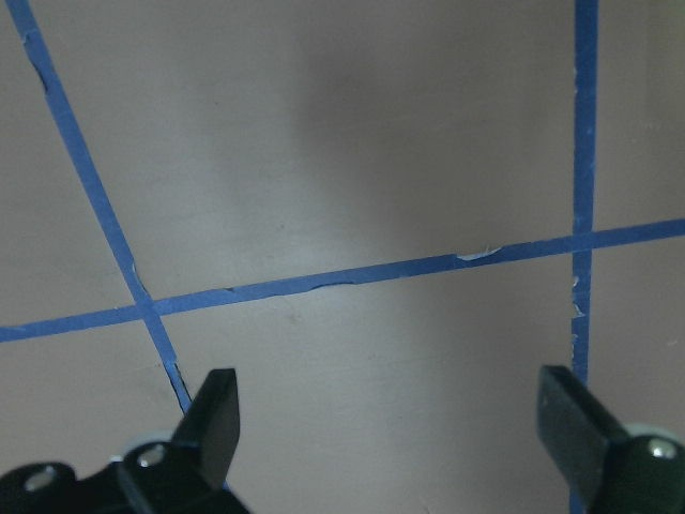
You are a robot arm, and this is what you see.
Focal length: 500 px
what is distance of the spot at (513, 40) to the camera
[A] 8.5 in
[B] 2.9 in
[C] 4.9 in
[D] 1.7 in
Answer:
A
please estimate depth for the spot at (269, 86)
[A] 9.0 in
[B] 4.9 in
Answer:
A
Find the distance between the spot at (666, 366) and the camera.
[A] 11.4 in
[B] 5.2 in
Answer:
A
